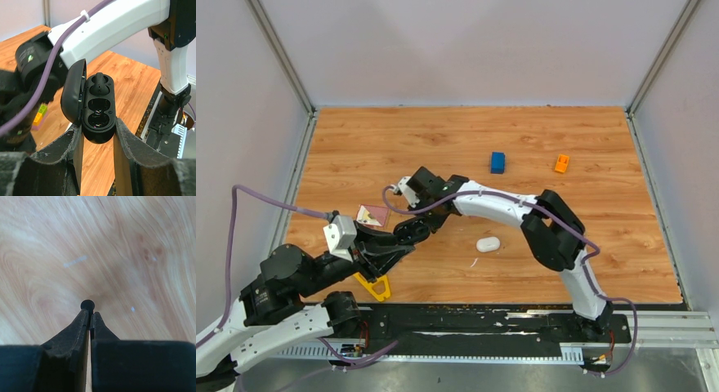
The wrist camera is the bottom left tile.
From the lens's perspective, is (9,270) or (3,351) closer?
(3,351)

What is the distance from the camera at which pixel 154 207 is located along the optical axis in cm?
13.7

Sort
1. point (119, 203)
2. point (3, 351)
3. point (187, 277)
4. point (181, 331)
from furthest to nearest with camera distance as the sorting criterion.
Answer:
point (181, 331)
point (187, 277)
point (119, 203)
point (3, 351)

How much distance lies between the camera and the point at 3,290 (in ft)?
0.553

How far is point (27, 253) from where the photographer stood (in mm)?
154

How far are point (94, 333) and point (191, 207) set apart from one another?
122mm

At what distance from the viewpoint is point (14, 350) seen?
0.108 ft

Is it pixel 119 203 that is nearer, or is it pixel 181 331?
pixel 119 203

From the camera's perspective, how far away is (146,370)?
30mm

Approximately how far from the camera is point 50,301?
17.1 centimetres

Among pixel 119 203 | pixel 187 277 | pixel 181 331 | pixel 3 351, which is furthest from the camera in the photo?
pixel 181 331

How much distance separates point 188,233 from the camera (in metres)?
0.144

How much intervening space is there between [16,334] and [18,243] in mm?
95

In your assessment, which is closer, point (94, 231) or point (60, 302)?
point (94, 231)

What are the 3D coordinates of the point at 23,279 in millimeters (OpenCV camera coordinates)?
(-68, -14, 163)

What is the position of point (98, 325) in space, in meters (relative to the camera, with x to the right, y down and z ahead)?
(0.000, 0.019, 0.108)

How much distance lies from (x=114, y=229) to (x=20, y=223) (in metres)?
0.077

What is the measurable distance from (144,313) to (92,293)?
5.4 centimetres

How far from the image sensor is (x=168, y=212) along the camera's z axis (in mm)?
138

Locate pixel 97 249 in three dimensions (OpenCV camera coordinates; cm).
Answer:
(-0.1, -3.8, 15.1)

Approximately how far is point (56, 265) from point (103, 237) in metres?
0.048

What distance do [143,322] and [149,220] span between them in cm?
9.4

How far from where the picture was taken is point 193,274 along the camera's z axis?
0.156 metres
